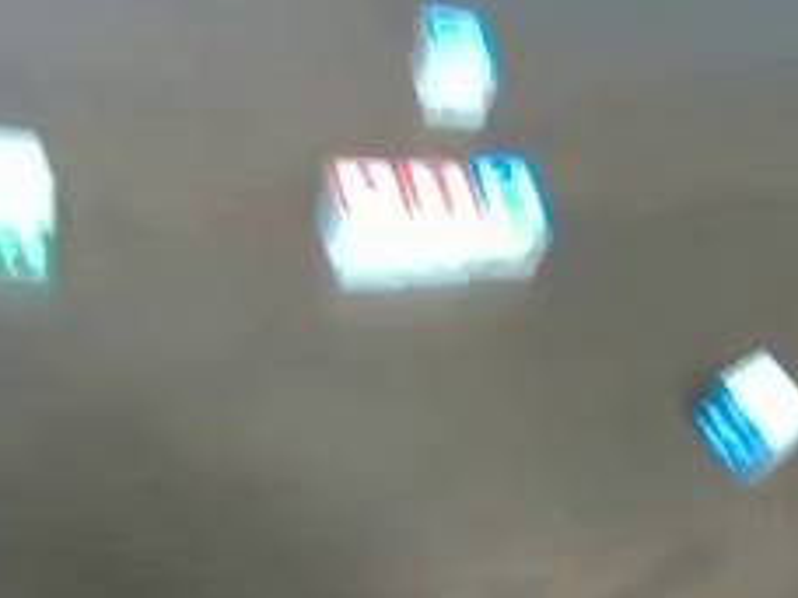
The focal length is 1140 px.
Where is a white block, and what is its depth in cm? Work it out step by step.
Position in the image: (460, 78)
Endpoints: (455, 8), (455, 127)
Apparent size = 127 - 8 = 119 px
True size ≈ 5.3 cm
Depth = focal length · true size / apparent size = 1140 · 5.3 / 119 = 50.8 cm
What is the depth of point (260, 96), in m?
0.500
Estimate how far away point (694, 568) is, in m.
0.449
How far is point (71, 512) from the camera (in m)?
0.377
